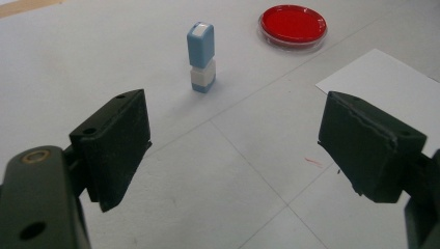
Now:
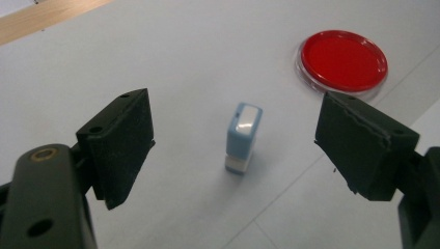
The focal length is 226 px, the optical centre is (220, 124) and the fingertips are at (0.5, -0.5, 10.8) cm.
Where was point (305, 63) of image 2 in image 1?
[264, 27]
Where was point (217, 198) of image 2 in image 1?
[184, 106]
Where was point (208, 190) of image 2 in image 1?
[177, 101]
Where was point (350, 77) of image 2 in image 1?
[298, 33]
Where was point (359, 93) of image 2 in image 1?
[306, 44]
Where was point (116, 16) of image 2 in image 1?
out of view
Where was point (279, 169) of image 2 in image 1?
[234, 91]
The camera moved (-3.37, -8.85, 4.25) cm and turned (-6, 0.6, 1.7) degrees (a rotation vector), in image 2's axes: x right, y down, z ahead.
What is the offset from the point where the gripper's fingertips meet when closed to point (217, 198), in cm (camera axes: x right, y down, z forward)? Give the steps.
Same point in image 1: (184, 106)
Lens distortion: small
Without the rotation = (184, 106) rotated by (6, -0.6, -1.7) degrees = (180, 83)
Disparity in y = 83 - 198 = -115 px
Pixels from centre = 83 - 124 = -41 px
Depth = (focal length * move down - pixels from centre * move ahead) / disparity = (226 * (-8.85) - (-41) * 4.25) / (-115) = (-2000.1 - (-174.25)) / (-115) = -1825.85 / (-115) = 15.9 cm
Right of the camera = (x - centre x) * depth / focal length = (217 - 220) * 15.9 / 226 = -0.2 cm
Down from the camera = (y - centre y) * depth / focal length = (198 - 124) * 15.9 / 226 = 5.2 cm
From the fingertips = (right, down, depth) - fingertips = (-0.2, 5.2, 15.9) - (0.5, -0.5, 10.8) = (-0.7, 5.7, 5.1) cm
Would closing now pinch that exact spot? no
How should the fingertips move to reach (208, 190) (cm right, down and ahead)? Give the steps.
Same point in image 1: (177, 101)
Lens distortion: small
Without the rotation = (177, 101) rotated by (6, -0.6, -1.7) degrees = (173, 78)
Disparity in y = 78 - 190 = -112 px
Pixels from centre = 78 - 124 = -46 px
Depth = (focal length * move down - pixels from centre * move ahead) / disparity = (226 * (-8.85) - (-46) * 4.25) / (-112) = (-2000.1 - (-195.5)) / (-112) = -1804.6 / (-112) = 16.1 cm
Right of the camera = (x - centre x) * depth / focal length = (208 - 220) * 16.1 / 226 = -0.9 cm
Down from the camera = (y - centre y) * depth / focal length = (190 - 124) * 16.1 / 226 = 4.7 cm
From the fingertips = (right, down, depth) - fingertips = (-0.9, 4.7, 16.1) - (0.5, -0.5, 10.8) = (-1.4, 5.2, 5.3) cm
Would closing now pinch that exact spot? no
